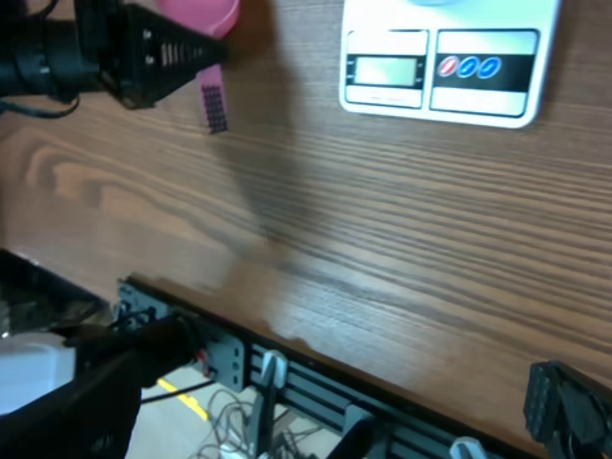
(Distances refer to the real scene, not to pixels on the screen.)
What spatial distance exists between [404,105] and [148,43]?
210mm

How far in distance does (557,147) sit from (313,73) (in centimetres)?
21.3

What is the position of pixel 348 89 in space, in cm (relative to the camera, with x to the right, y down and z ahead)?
(3.5, -11.4, 33.6)

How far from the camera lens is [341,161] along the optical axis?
371mm

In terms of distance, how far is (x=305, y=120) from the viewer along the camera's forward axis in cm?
38.5

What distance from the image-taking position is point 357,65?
32.5cm

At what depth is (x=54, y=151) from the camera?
665mm

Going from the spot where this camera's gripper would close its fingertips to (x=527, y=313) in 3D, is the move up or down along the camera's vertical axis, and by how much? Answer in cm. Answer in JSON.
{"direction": "down", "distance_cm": 2.9}

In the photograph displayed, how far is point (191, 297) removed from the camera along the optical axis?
1.743ft

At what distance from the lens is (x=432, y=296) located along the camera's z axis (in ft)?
1.122

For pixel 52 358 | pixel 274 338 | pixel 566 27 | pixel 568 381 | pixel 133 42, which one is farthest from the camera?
pixel 274 338

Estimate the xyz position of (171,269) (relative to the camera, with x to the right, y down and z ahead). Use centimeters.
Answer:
(-17.1, 5.2, 54.5)

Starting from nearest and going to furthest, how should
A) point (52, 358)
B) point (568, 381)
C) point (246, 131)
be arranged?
point (568, 381)
point (52, 358)
point (246, 131)

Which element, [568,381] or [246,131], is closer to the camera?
[568,381]

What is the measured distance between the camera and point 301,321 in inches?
17.00

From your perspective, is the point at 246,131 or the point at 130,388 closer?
the point at 130,388

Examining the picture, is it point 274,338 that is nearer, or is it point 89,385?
point 89,385

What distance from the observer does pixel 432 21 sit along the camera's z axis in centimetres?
28.2

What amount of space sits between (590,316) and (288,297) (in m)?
0.272

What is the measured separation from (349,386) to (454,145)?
239 millimetres

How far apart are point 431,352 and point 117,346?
28.8cm

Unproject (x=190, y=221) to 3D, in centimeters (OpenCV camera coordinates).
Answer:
(-13.6, -1.0, 50.6)

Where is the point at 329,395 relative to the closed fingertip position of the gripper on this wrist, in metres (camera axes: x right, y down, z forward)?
(0.016, 0.129, 0.310)

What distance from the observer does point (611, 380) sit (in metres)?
0.273

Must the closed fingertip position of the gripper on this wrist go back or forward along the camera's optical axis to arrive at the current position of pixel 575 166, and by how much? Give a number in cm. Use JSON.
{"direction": "forward", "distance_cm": 17.0}

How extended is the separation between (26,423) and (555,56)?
1.050 feet

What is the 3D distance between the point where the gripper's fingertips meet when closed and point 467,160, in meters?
0.256
